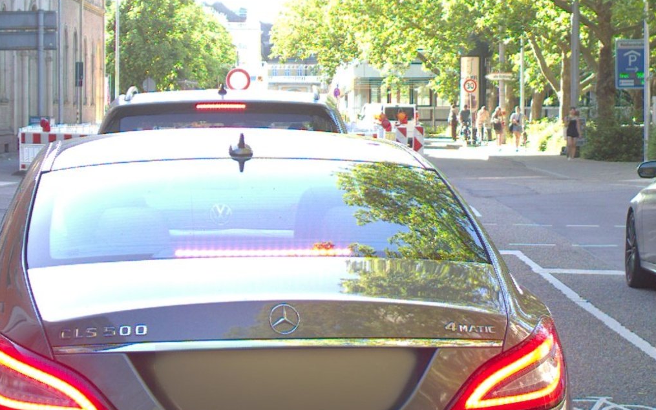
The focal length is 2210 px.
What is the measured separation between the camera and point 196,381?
567 cm

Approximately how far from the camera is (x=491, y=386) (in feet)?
19.2

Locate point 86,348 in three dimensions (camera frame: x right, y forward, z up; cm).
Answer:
(-62, 574, -37)

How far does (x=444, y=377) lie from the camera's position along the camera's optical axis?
227 inches

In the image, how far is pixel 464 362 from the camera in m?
5.89

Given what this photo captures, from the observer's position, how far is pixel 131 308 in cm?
566

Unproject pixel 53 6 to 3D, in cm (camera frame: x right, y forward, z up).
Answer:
(-896, 7206, 643)

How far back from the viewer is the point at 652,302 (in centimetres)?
1776

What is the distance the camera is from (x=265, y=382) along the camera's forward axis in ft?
19.0

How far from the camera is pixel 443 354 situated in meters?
5.83

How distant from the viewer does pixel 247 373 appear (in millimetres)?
5735
